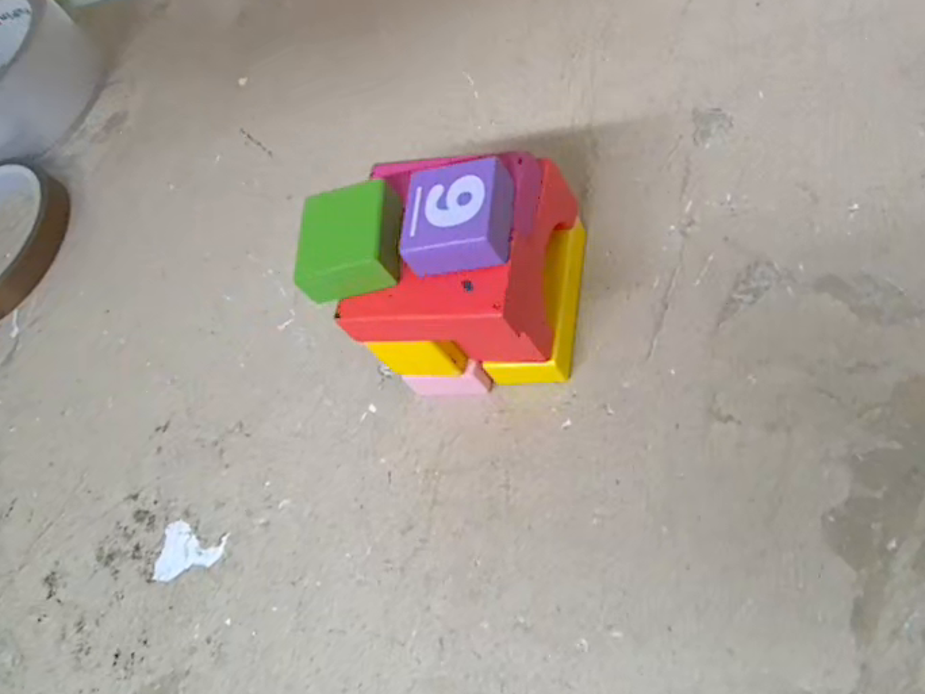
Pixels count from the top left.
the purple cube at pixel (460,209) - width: 35 millimetres
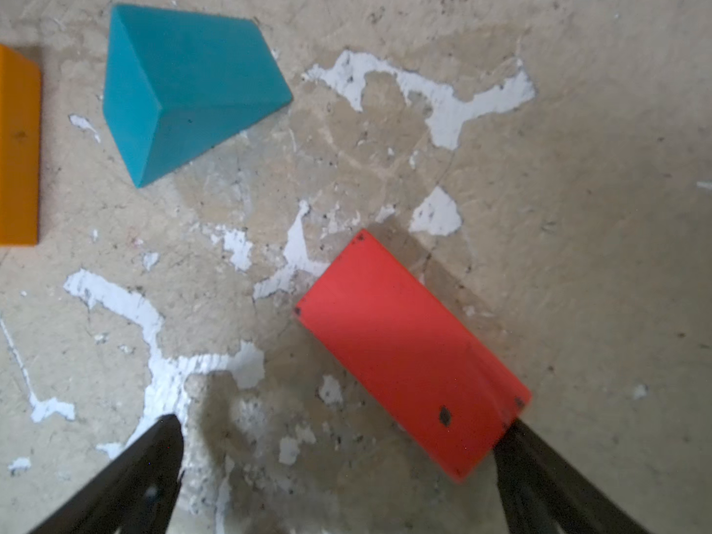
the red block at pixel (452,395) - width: 29 millimetres
